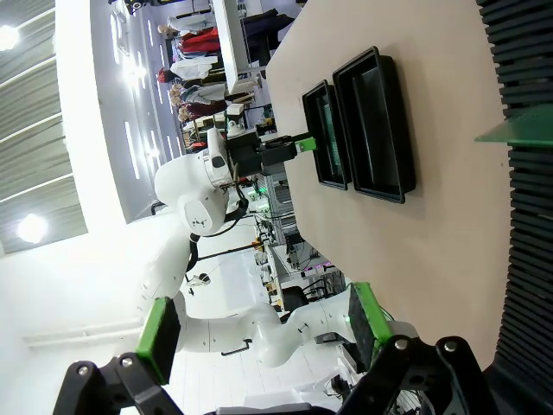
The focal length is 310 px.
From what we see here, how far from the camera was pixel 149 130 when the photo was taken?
5.631 m

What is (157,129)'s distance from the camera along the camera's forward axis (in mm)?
6232

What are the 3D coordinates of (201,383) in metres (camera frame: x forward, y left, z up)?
(3.257, 0.889, -1.991)

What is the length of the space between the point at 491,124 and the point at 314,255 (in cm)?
336.1

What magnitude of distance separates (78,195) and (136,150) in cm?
136.9

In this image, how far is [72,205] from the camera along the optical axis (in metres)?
3.720

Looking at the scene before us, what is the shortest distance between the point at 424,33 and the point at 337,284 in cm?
356.4

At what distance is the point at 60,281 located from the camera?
12.333 feet

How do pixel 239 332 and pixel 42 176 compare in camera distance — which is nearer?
pixel 239 332

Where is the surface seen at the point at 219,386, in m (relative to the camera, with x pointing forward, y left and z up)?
(3.217, 0.672, -1.985)

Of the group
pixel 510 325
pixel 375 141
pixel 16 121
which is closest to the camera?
pixel 510 325

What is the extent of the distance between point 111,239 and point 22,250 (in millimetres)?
1628

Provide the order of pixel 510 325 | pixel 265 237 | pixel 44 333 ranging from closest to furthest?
1. pixel 510 325
2. pixel 265 237
3. pixel 44 333

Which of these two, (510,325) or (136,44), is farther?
(136,44)

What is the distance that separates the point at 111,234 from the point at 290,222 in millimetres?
2600

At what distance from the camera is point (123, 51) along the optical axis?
4268 millimetres

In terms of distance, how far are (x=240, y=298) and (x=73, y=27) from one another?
4.144 metres

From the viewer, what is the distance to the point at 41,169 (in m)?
3.511

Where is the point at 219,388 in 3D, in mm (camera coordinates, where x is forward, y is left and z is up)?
(3172, 655, -1993)

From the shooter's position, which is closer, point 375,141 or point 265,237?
point 375,141

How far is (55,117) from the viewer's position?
3.437 metres

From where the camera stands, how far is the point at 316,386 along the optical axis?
1.239 metres

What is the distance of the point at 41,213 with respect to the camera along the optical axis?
11.857 ft
